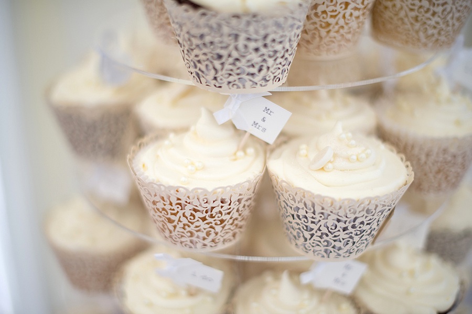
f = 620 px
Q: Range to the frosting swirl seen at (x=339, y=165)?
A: The frosting swirl seen at (x=339, y=165) sits about 32.9 centimeters away.
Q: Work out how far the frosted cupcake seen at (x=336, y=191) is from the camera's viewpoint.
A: That's 32.2 centimeters.
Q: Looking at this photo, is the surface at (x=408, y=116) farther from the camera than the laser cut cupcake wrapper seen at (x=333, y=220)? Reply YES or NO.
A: YES
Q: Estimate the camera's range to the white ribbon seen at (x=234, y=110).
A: It's 32.8 centimeters away.
